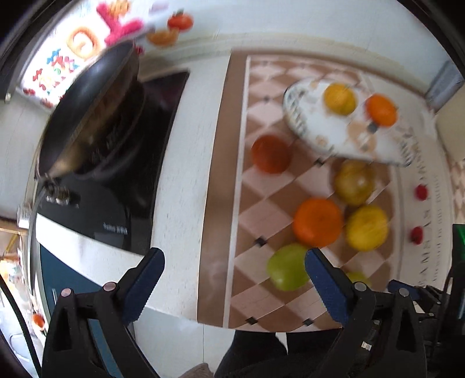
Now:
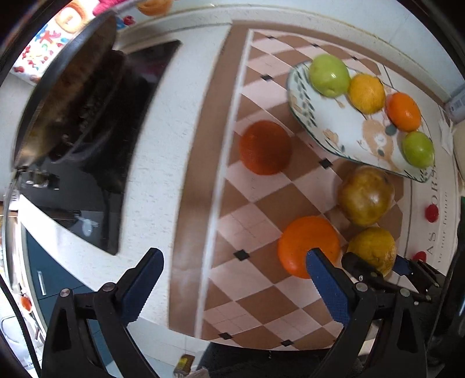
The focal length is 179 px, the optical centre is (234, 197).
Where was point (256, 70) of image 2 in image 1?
[257, 93]
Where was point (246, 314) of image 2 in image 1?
[269, 296]
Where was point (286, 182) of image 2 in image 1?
[291, 179]
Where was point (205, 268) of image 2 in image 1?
[231, 257]
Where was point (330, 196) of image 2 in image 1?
[327, 186]
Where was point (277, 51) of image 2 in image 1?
[273, 74]
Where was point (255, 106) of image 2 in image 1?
[259, 123]
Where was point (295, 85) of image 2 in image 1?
[289, 102]
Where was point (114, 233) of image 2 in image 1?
[146, 236]
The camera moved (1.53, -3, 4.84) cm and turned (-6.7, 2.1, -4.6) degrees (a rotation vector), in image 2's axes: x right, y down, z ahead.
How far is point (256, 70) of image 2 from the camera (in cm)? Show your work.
In image 1: (257, 93)
Lens distortion: too large to triangulate
Estimated depth ≈ 21.5 cm
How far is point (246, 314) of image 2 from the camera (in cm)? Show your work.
In image 1: (269, 296)
Lens distortion: too large to triangulate
Estimated depth ≈ 18.6 cm
